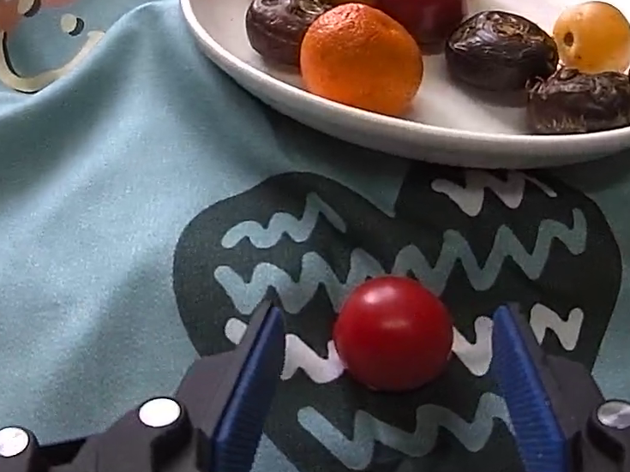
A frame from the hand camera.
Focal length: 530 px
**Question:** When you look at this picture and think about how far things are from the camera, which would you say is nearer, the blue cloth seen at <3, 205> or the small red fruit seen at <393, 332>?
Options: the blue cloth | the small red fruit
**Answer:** the small red fruit

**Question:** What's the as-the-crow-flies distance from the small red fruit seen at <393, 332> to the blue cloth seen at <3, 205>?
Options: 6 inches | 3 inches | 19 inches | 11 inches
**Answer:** 6 inches

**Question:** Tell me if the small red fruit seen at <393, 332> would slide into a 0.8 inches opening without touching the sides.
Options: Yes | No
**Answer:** No

